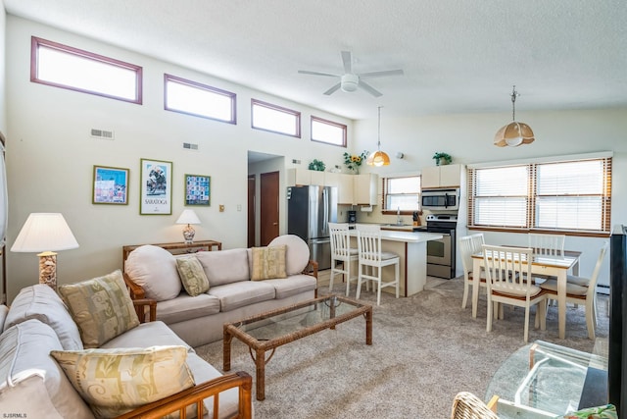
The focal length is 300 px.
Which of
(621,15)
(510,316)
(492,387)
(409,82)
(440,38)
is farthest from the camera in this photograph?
(409,82)

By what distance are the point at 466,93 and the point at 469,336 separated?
3.41m

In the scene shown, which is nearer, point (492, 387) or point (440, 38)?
point (492, 387)

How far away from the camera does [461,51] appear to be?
324 centimetres

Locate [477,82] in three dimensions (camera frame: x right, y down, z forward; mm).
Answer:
(2191, -1688, 4051)

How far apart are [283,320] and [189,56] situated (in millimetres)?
3751

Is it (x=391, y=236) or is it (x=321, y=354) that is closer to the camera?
(x=321, y=354)

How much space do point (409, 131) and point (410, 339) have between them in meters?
4.83

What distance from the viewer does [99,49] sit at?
3.96 metres

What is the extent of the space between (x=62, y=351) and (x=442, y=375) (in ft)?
7.98

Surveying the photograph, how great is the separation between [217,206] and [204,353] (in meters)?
2.81

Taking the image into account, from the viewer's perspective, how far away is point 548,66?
3299 millimetres

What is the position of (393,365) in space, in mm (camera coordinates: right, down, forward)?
(664, 1295, 2521)

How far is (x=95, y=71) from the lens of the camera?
4012 mm

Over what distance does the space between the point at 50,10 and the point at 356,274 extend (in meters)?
5.21

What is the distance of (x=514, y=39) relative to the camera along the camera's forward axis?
9.45ft

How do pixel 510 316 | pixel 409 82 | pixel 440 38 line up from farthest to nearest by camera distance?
pixel 409 82 > pixel 510 316 > pixel 440 38

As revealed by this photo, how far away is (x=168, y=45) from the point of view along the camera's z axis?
391cm

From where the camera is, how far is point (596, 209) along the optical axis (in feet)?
15.3

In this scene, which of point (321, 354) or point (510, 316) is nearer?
point (321, 354)

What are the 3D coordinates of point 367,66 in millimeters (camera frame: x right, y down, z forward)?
(700, -1843, 3908)

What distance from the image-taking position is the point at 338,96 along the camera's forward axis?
18.2 feet

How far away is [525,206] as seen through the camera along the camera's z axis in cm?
533
